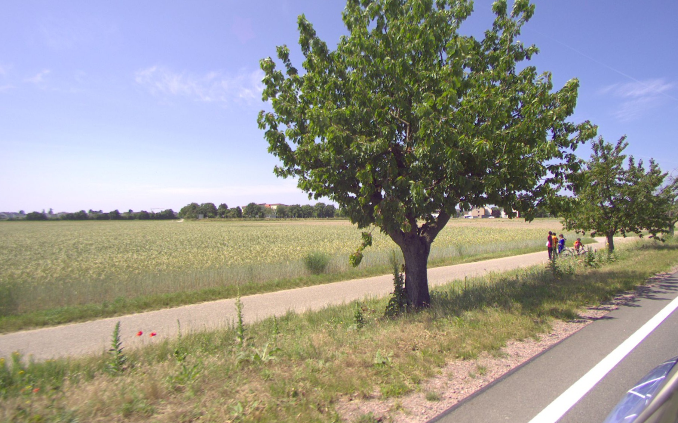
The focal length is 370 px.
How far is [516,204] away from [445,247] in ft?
43.9

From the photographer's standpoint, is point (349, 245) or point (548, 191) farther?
point (349, 245)

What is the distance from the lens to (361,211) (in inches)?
276

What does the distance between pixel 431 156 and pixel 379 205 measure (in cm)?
127

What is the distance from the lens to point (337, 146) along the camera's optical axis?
6861mm

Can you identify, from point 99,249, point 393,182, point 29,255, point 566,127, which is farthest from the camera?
point 99,249

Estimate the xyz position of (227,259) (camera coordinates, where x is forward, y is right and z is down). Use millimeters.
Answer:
(12910, -3846, 1605)

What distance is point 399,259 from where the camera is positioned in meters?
8.50

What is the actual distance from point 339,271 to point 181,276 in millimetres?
5898

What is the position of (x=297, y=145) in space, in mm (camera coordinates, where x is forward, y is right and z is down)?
(6045, -674, -1044)

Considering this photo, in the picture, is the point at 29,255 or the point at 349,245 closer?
the point at 29,255

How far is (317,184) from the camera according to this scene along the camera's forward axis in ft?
26.1

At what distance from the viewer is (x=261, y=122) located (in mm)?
7043

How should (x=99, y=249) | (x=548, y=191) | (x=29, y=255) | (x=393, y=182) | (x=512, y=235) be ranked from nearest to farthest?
(x=393, y=182)
(x=548, y=191)
(x=29, y=255)
(x=99, y=249)
(x=512, y=235)

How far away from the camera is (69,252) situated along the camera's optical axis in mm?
13319

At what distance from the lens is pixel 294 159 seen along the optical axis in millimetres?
7455

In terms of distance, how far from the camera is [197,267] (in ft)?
42.2

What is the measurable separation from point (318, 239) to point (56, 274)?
11988 mm

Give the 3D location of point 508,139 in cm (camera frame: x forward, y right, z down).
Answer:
(784, 360, -148)

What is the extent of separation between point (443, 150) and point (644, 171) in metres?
16.2

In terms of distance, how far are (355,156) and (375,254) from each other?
10.7 meters

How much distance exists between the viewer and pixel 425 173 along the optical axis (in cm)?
735

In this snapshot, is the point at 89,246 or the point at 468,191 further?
the point at 89,246
